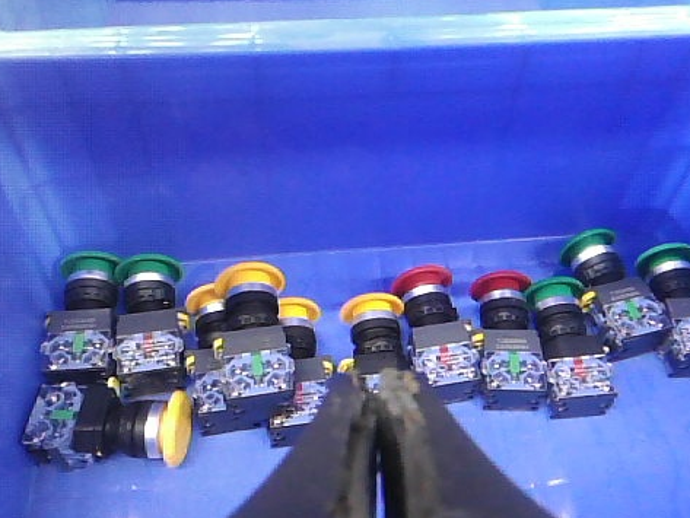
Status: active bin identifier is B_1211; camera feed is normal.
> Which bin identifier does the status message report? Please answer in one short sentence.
The status message reports the bin identifier B_1211.
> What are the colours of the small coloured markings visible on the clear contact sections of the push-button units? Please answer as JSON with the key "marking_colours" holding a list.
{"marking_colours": ["green", "red"]}
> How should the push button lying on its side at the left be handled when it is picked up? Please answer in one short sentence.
It should be grasped gently around its body, without pressing on the mushroom-shaped cap or striking the neighbouring units.
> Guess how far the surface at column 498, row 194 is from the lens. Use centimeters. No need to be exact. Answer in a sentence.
Relative to the camera, the surface at column 498, row 194 sits at a depth of 45 cm.
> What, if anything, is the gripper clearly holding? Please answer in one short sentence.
The gripper does not appear to be holding anything, as its fingers are close together above the bin floor.
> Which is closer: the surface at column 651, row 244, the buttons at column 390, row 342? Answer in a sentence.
Of the surface at column 651, row 244 and the buttons at column 390, row 342, the shallower in depth is the buttons at column 390, row 342.
